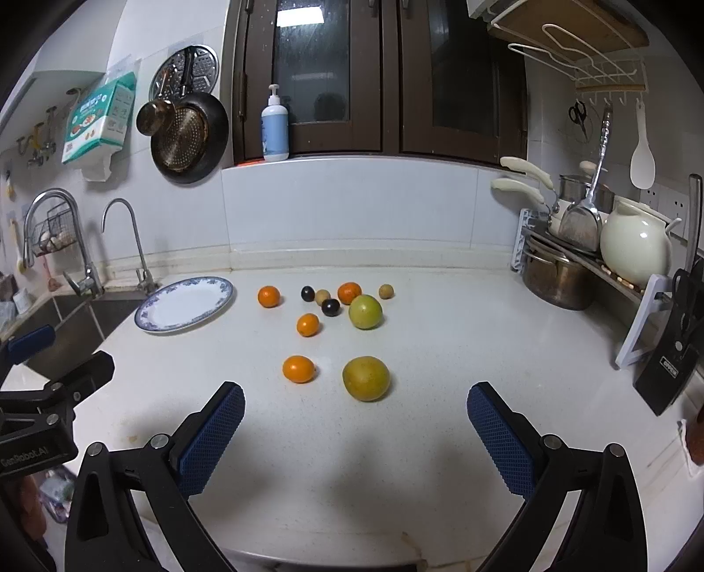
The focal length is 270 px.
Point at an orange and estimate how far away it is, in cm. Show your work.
Position in the image: (299, 370)
Opposite edges: (298, 355), (298, 383)
Size in the image = 383 - 355 = 28 px
Actual size ≈ 3.2 cm
Distance from the camera = focal length * actual size / size in the image = 270 * 3.2 / 28 = 30.9 cm
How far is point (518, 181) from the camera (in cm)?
48.0
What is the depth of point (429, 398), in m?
0.290
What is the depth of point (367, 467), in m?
0.216
